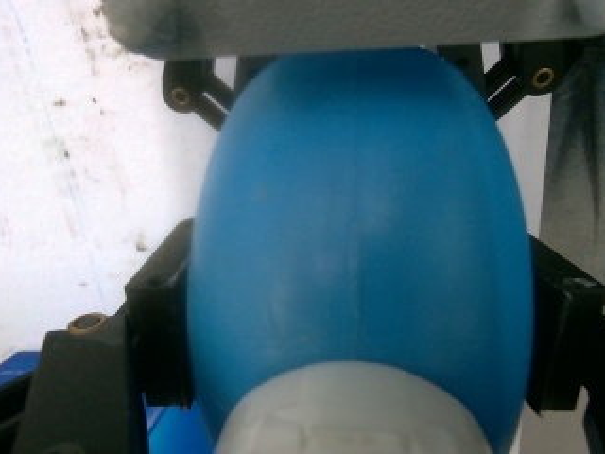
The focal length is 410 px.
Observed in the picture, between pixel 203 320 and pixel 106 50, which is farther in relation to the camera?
pixel 106 50

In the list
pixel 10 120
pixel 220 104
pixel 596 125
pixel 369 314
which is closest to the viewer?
pixel 369 314

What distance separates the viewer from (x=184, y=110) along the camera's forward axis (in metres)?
0.09

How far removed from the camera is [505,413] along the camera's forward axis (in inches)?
2.64

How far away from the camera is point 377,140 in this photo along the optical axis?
0.215ft

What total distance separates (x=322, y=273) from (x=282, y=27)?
0.04 m

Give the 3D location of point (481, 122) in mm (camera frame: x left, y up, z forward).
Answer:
(-31, 18, 70)

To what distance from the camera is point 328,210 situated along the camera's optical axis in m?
0.06

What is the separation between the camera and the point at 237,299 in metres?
0.07

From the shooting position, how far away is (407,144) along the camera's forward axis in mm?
65

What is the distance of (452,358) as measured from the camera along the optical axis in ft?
0.21

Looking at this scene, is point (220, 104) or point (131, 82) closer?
point (220, 104)

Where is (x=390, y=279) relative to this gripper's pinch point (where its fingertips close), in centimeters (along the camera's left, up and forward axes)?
(-0.3, 0.0, -5.1)

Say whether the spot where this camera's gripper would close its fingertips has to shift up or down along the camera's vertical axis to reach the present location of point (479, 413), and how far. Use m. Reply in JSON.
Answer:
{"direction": "down", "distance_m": 0.022}

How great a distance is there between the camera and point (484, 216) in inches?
2.57

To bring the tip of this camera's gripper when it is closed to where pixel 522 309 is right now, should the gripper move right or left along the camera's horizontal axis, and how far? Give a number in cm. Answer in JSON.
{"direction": "right", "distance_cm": 2.6}

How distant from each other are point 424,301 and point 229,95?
6.6 cm

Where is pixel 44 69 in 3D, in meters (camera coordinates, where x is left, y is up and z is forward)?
(0.157, 0.096, 0.249)

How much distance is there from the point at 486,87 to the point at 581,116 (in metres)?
0.34

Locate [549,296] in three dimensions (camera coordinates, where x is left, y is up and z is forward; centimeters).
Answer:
(-4.6, -1.3, 7.5)

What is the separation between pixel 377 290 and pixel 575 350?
4.1 cm

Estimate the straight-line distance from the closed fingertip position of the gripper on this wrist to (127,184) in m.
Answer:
0.20

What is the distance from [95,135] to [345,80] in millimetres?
237

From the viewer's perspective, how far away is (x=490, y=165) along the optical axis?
0.07m

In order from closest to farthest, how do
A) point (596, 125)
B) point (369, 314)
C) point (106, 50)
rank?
point (369, 314) < point (106, 50) < point (596, 125)

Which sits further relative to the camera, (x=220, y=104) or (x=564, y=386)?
(x=220, y=104)
